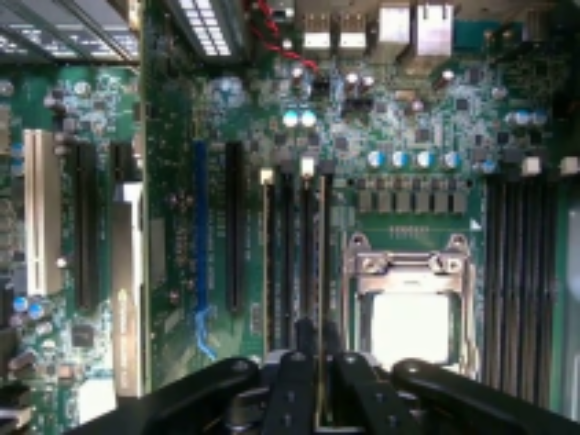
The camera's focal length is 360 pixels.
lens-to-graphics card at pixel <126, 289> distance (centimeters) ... 13
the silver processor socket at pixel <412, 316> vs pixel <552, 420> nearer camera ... pixel <552, 420>
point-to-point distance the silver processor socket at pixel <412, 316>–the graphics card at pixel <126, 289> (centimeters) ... 14
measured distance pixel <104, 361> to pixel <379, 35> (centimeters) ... 22
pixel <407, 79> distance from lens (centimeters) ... 19
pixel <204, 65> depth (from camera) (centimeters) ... 19
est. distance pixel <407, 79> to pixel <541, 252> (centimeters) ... 12
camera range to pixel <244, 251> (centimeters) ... 20
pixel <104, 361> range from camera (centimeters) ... 20
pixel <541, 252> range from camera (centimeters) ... 20
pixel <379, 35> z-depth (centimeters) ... 17
